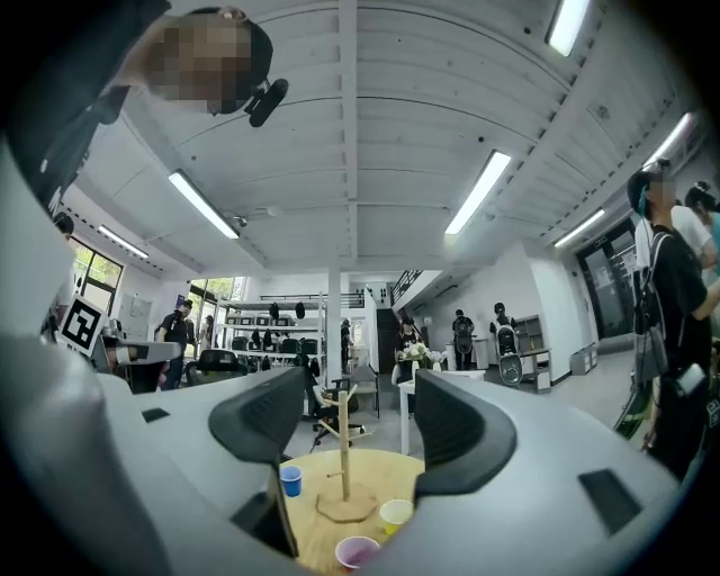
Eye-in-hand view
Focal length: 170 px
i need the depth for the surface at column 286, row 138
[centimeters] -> 124.7 centimeters
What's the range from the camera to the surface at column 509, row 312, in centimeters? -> 288.1 centimeters
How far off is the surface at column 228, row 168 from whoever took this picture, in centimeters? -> 140.2 centimeters
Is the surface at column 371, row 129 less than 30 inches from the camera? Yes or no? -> no
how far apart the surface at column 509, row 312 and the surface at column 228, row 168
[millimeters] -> 5196 millimeters
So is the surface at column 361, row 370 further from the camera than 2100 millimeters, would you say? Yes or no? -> yes
